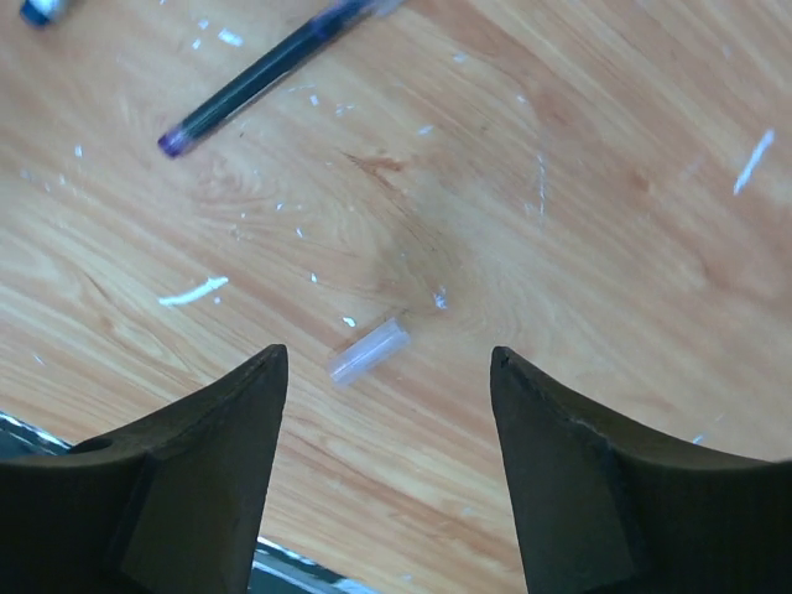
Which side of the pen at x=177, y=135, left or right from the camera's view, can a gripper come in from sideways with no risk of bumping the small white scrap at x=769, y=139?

Left.

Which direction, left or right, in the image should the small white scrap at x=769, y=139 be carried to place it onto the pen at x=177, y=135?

Left.

